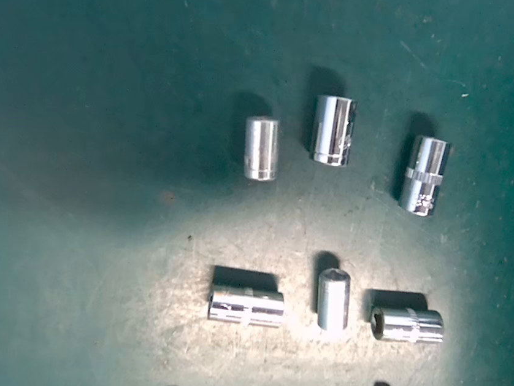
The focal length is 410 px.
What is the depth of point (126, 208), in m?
0.136
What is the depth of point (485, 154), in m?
0.154
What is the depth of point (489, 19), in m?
0.143
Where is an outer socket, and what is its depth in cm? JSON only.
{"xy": [399, 324], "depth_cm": 15.2}
